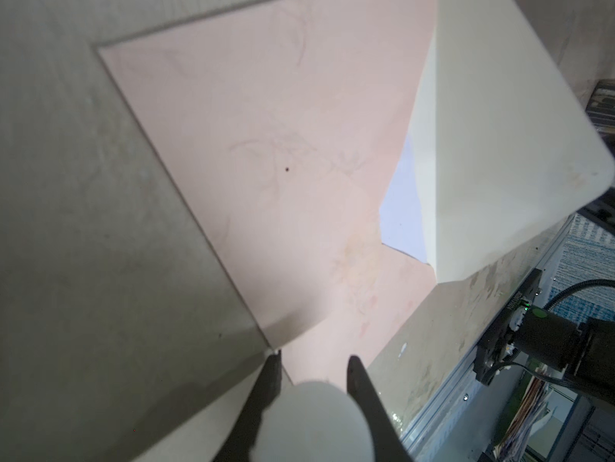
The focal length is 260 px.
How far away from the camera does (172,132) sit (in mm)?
61

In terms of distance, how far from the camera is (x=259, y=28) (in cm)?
6.4

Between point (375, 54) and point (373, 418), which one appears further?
point (375, 54)

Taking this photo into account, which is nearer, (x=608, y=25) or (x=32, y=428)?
(x=32, y=428)

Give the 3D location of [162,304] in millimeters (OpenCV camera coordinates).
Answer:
(-40, 19, 73)

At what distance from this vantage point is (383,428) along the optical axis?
63 millimetres

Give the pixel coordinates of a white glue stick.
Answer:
(311, 420)

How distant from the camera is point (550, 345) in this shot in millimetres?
313

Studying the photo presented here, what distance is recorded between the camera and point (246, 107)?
6.8 centimetres

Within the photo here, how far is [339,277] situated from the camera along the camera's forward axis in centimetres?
11.2

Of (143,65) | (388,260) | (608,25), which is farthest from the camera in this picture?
(608,25)

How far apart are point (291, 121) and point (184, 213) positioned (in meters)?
0.04

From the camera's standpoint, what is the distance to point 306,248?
0.10 meters

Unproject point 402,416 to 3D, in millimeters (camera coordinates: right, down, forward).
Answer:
(80, 146, 219)

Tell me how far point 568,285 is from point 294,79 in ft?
2.55

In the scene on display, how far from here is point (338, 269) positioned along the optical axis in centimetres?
11.0

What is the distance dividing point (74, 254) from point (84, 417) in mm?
43
